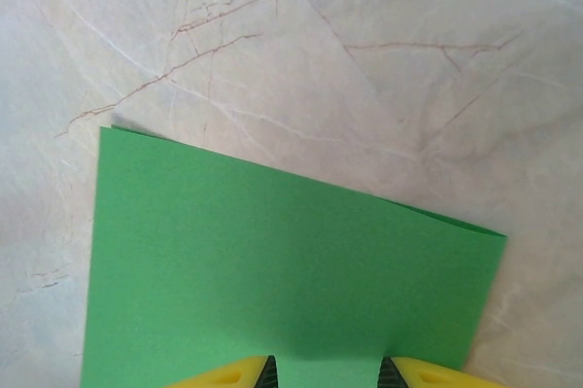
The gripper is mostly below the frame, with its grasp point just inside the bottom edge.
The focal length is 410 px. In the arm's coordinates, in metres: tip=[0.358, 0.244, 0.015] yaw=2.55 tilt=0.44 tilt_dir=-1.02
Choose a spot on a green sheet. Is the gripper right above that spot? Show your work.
Green sheet: at (228, 258)
Going straight down, the gripper lands at: (335, 369)
Error right in the image ≈ -0.028 m
Error up in the image ≈ 0.024 m
Image right, in the arm's axes = (cos(yaw), sin(yaw)) = (cos(2.55), sin(2.55)) = (-0.830, 0.558)
Image up, in the arm's axes = (-sin(yaw), cos(yaw)) = (-0.558, -0.830)
Move = error right * image right + error up * image up = -0.028 * (-0.830, 0.558) + 0.024 * (-0.558, -0.830) = (0.010, -0.036) m
Goal = tip + move = (0.358, 0.244) + (0.010, -0.036) = (0.368, 0.208) m
Distance to move = sqrt(0.010^2 + (-0.036)^2) = 0.037 m
Lined up (within 0.02 m)? 0.037 >= 0.02, so no
